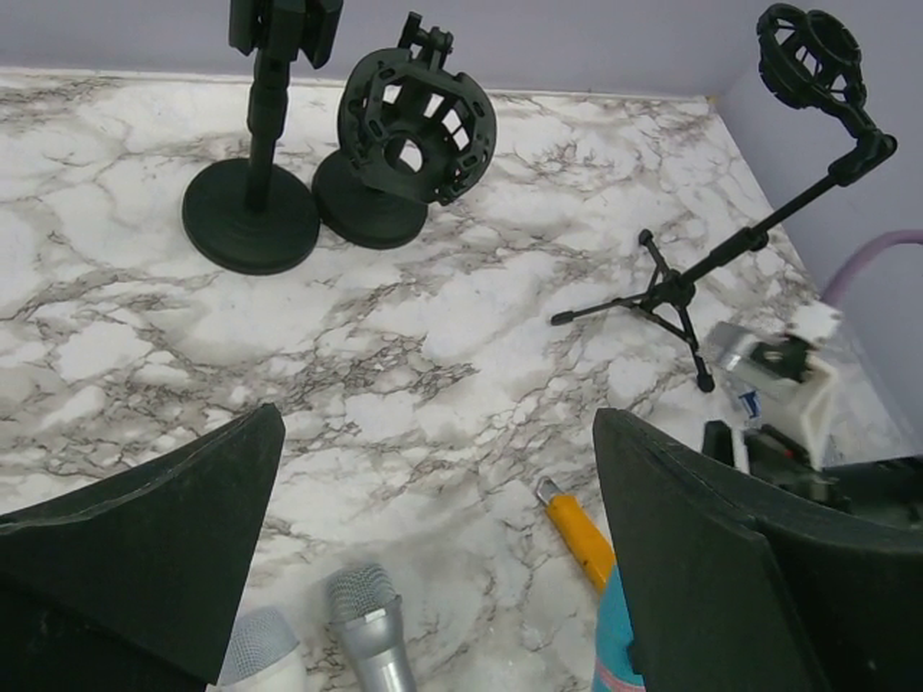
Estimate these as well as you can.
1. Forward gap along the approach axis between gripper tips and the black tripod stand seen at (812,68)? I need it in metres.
0.335 metres
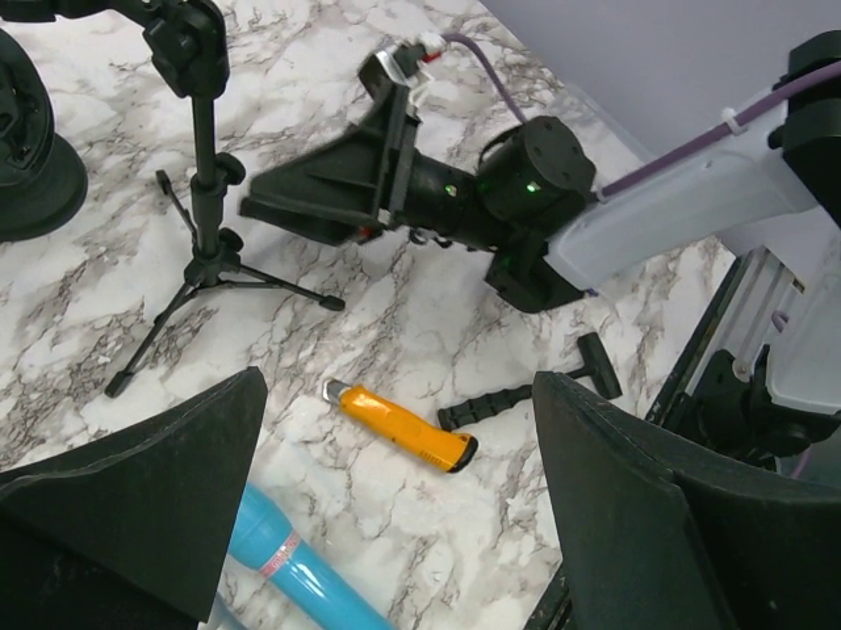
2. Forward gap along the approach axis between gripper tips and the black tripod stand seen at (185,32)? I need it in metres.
0.146 metres
